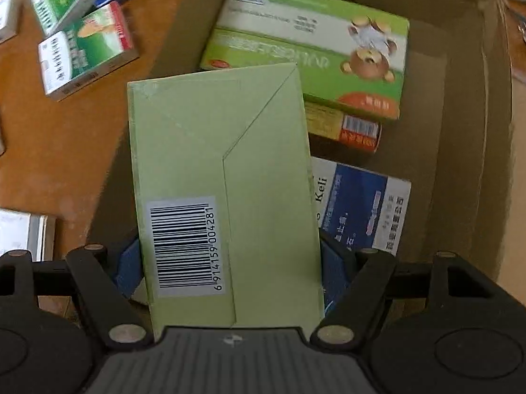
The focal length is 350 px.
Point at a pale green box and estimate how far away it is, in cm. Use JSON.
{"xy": [216, 148], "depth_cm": 11.2}
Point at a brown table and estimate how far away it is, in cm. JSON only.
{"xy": [56, 133], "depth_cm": 31.3}
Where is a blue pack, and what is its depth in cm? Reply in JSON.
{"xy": [363, 204], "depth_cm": 22.6}
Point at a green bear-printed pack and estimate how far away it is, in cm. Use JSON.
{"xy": [306, 48], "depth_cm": 24.7}
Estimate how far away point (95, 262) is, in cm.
8.4
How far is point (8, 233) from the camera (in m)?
0.27
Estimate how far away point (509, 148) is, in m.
0.16
